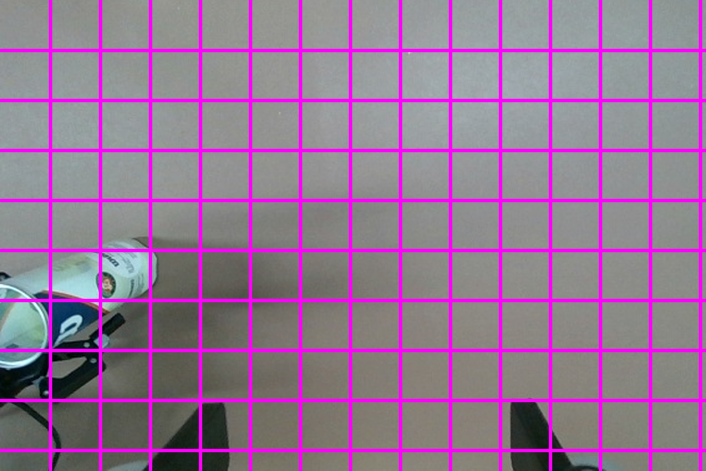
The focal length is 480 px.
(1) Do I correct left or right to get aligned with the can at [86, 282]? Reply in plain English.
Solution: Left.
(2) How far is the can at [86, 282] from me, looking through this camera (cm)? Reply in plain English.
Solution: 46.8 cm or so.
